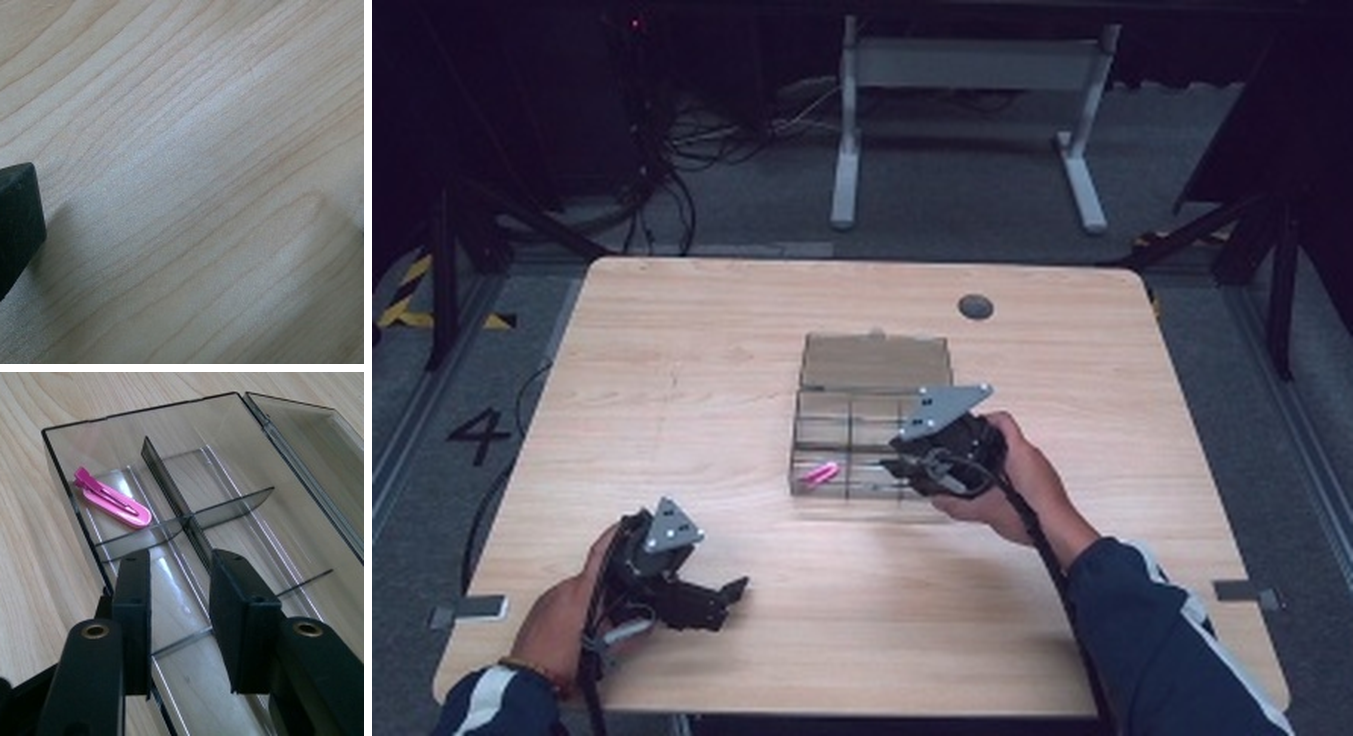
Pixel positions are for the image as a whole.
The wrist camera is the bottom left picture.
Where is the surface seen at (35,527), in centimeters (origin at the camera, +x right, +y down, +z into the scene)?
(-8.5, -1.5, 18.5)

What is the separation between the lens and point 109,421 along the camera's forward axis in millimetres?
174

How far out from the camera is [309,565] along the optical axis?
218mm

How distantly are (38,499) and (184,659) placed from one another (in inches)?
4.97

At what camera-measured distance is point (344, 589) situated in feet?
0.671

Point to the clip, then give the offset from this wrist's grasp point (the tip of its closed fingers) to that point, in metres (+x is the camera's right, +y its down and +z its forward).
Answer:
(112, 499), offset (-0.040, -0.039, 0.083)

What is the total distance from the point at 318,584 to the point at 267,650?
14.8 cm

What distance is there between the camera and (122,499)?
19.8 centimetres

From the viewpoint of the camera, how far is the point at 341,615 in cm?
20.6

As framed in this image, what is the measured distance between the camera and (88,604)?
0.571ft

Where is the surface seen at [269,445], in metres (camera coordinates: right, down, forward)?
(0.052, -0.066, 0.204)

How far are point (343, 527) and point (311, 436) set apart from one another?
12.3 cm

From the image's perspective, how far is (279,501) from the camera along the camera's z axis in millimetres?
225

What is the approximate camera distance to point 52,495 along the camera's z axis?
19.8cm

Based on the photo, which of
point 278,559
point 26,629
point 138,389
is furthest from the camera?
point 138,389

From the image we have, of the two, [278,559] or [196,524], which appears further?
[278,559]

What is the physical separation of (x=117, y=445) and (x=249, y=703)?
161 millimetres

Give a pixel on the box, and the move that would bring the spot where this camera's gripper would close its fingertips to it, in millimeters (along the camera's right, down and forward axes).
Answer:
[301,524], offset (77, -25, 106)

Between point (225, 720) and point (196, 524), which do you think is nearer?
point (225, 720)
